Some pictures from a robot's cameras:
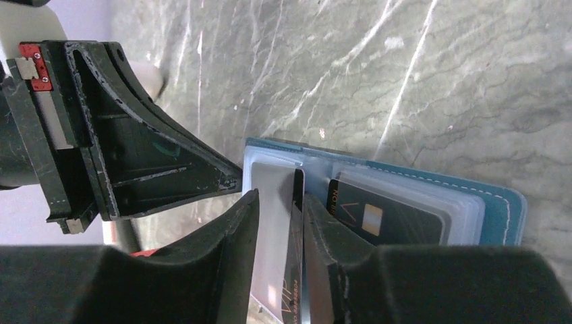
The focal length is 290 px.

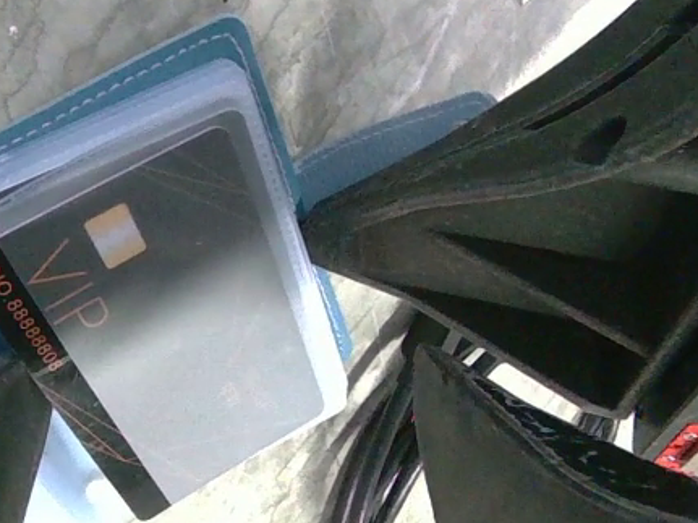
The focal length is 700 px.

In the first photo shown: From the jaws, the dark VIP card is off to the right as seen in the photo.
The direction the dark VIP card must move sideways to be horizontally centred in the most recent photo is right.
